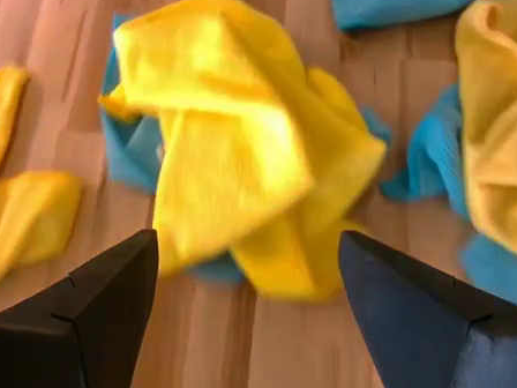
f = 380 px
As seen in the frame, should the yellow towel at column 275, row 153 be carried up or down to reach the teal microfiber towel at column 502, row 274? down
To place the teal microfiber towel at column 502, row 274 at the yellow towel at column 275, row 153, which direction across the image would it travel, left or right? left
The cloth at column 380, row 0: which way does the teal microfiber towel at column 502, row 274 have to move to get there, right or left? left
